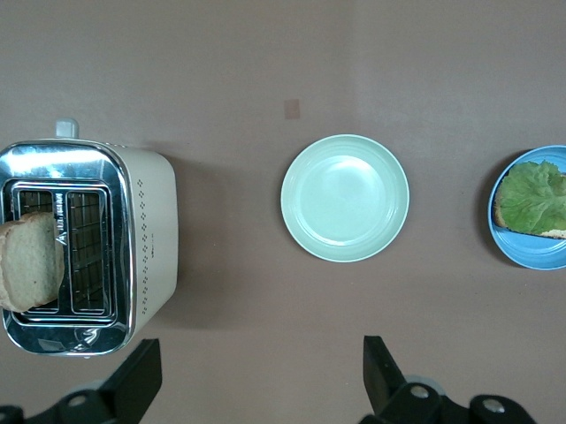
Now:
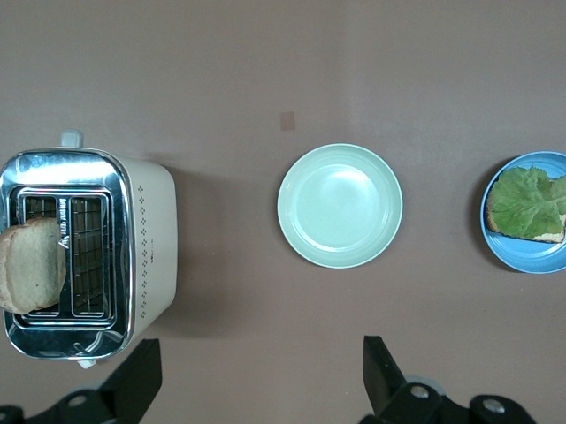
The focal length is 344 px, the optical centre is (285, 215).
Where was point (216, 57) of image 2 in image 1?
[217, 40]
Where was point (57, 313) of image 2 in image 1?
[57, 309]
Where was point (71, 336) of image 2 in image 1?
[71, 332]
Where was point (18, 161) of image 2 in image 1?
[11, 153]
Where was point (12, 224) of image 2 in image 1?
[7, 220]
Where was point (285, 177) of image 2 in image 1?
[289, 168]
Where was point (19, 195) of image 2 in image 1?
[14, 189]
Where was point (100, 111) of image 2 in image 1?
[96, 96]
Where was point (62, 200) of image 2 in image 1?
[58, 194]
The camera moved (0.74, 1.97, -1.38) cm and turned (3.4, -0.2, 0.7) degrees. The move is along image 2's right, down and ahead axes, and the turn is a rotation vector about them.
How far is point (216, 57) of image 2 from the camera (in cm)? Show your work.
In image 1: (217, 40)
Lens distortion: small
Without the rotation = (217, 40) rotated by (-3.4, 0.2, -0.7) degrees = (218, 66)
Shift in y = 66 - 57 = 9 px, too small to triangulate
Depth by eye ≈ 55.5 cm
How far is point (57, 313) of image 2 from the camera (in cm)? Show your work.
In image 1: (57, 309)
Lens distortion: small
Without the rotation = (57, 309) rotated by (-3.4, 0.2, -0.7) degrees = (56, 334)
Shift in y = 334 - 313 = 21 px
Pixels from centre = 334 - 215 = 119 px
Depth = (focal length * move down - pixels from centre * move ahead) / shift = (344 * 1.97 - 119 * (-1.38)) / 21 = (677.68 - (-164.22)) / 21 = 841.9 / 21 = 40.1 cm
